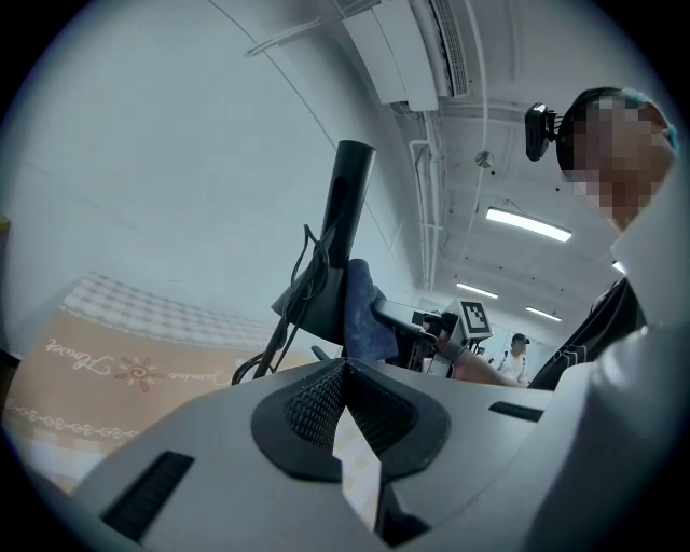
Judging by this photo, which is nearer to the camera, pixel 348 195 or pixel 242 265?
pixel 348 195

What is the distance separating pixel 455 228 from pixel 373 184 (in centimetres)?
285.3

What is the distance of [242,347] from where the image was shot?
1.841 ft

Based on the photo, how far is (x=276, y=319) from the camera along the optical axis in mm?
1142

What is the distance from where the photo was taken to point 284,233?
1.015m

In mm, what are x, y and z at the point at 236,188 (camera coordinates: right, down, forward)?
(-556, -464, 699)

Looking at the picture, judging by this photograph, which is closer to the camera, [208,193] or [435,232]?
[208,193]

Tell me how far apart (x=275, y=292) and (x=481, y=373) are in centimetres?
113.3

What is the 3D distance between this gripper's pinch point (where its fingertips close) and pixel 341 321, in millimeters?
108

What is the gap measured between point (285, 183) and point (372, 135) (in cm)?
123.3

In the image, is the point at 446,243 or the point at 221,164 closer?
the point at 221,164

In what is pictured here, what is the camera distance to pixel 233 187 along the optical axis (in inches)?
26.93

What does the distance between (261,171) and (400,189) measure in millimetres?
2162

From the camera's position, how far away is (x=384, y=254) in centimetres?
241.5

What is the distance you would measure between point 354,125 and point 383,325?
1.720 metres

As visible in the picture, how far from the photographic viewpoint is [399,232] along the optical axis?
8.706 feet

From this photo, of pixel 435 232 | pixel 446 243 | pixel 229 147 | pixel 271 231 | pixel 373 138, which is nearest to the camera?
pixel 229 147

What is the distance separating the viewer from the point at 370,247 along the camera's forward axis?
2010 millimetres

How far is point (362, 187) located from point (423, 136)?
91.04 inches

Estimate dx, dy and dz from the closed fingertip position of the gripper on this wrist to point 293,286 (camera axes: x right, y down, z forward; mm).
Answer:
(-66, -43, 76)

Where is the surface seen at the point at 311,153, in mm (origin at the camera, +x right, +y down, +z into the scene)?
(-227, -864, 969)

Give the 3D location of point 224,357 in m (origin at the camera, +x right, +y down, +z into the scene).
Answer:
(-0.398, 0.271, 0.444)

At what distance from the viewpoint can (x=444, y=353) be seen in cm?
19.2

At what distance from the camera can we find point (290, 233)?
1058mm

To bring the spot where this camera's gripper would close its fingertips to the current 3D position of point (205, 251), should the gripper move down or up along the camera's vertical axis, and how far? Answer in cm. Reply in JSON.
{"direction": "up", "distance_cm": 17.9}

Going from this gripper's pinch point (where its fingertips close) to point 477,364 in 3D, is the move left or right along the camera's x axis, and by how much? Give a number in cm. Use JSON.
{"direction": "right", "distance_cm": 19.2}

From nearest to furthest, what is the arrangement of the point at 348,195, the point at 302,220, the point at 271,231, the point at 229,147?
the point at 348,195 < the point at 229,147 < the point at 271,231 < the point at 302,220
